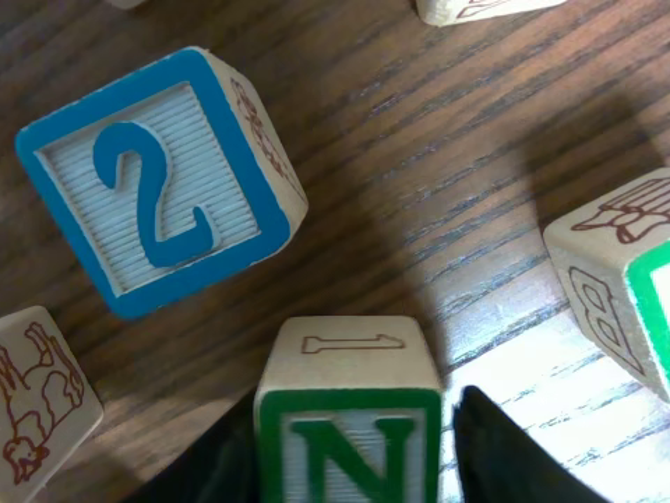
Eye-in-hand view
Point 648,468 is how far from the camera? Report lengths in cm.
Depth: 10.7 centimeters.
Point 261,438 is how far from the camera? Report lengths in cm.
Depth: 7.2 centimeters.
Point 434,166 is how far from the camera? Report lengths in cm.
Depth: 9.2 centimeters.
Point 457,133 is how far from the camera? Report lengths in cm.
Depth: 9.0 centimeters.
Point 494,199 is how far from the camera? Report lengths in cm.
Depth: 9.3 centimeters.
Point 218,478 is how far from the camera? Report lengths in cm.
Depth: 6.3 centimeters.
